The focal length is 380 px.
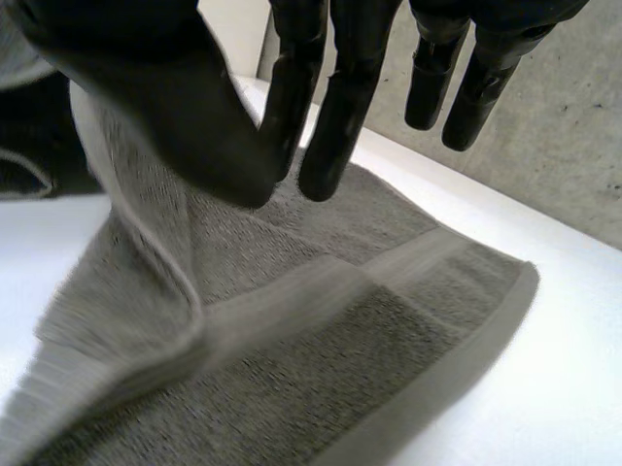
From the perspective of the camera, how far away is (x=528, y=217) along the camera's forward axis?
568 millimetres

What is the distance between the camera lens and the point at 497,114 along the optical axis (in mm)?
621

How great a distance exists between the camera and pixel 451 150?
681mm

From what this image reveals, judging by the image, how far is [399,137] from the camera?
74.1 centimetres

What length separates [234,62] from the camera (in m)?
0.892

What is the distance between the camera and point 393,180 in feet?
1.884

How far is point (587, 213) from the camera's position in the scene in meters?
0.562

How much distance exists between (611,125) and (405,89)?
1.076 ft

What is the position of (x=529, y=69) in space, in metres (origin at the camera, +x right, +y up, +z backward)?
(0.339, 0.246, -0.581)

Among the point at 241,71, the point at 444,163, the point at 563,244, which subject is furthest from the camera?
the point at 241,71

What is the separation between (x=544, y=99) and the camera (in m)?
0.574

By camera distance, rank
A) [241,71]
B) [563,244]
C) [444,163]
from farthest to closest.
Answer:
[241,71], [444,163], [563,244]

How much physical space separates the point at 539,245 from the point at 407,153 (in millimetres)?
274

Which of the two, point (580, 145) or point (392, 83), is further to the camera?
point (392, 83)

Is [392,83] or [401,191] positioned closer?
[401,191]

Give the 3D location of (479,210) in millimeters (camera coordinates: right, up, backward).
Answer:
(250, 29, -554)

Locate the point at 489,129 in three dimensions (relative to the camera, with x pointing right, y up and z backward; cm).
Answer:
(30.2, 16.7, -63.3)

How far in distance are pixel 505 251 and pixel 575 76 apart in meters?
0.296

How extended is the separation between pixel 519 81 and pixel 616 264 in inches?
11.95

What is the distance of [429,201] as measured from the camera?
1.786 feet

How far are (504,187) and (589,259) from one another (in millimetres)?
179

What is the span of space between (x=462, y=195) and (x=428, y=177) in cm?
6.2
